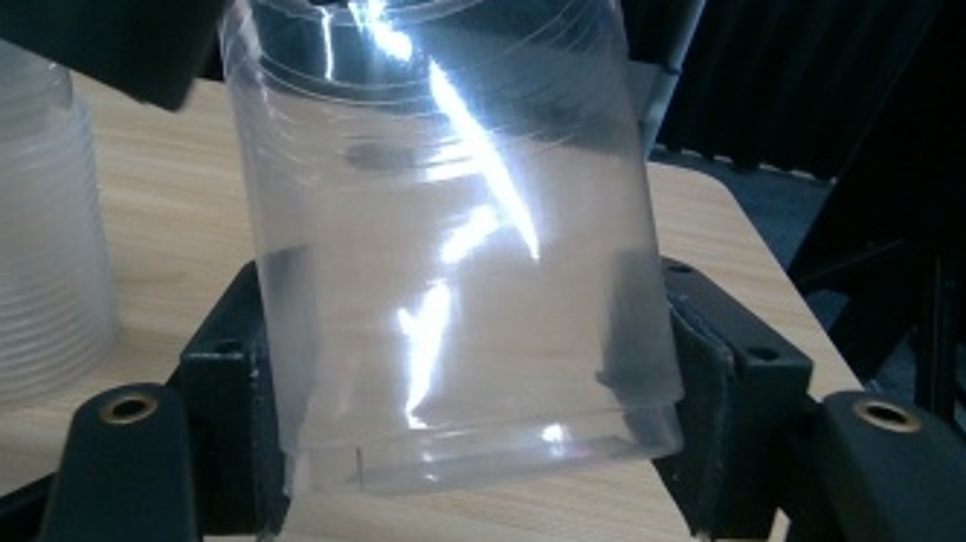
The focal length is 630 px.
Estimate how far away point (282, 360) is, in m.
0.073
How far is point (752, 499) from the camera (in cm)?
7.4
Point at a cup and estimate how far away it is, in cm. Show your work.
Location: (453, 213)
Edge pixels: (252, 222), (642, 163)
Size in pixels = √((642 - 252)² + (222 - 163)²) = 394 px
Actual size ≈ 4.7 cm
Depth = focal length · actual size / size in pixels = 630 · 4.7 / 394 = 7.5 cm
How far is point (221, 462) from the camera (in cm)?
7.2
